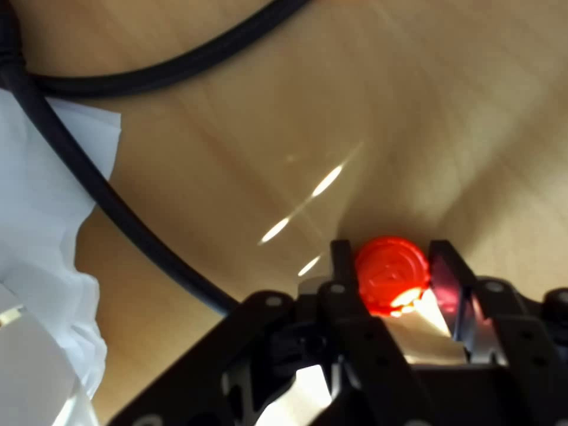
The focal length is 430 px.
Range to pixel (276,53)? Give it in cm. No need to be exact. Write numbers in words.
Fifteen centimetres.
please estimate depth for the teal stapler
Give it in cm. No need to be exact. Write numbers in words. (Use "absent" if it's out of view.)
absent
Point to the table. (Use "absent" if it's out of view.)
(265,147)
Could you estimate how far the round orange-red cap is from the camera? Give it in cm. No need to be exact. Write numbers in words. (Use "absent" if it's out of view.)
Sixteen centimetres.
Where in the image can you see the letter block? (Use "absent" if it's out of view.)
absent
